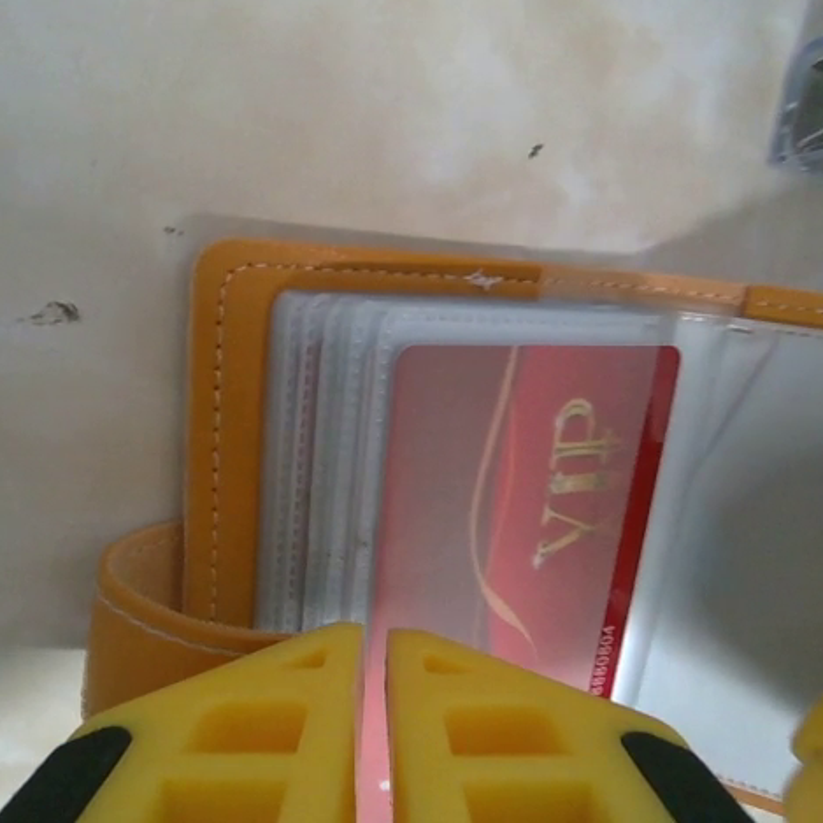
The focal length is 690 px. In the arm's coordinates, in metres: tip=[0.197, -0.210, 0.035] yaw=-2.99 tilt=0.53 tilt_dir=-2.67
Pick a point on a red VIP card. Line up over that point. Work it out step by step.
Red VIP card: pixel (525, 450)
Going straight down, the gripper lands at: (342, 620)
Error right in the image ≈ 0.031 m
Error up in the image ≈ 0.023 m
Image right, in the arm's axes = (cos(yaw), sin(yaw)) = (cos(-2.99), sin(-2.99)) = (-0.989, -0.151)
Image up, in the arm's axes = (-sin(yaw), cos(yaw)) = (0.151, -0.989)
Move = error right · image right + error up · image up = 0.031 · (-0.989, -0.151) + 0.023 · (0.151, -0.989) = (-0.027, -0.027) m
Target = tip + move = (0.197, -0.210) + (-0.027, -0.027) = (0.170, -0.237) m
Distance to move = √((-0.027)² + (-0.027)²) = 0.038 m
Lined up already (within 0.02 m)? 0.038 ≥ 0.02, so no
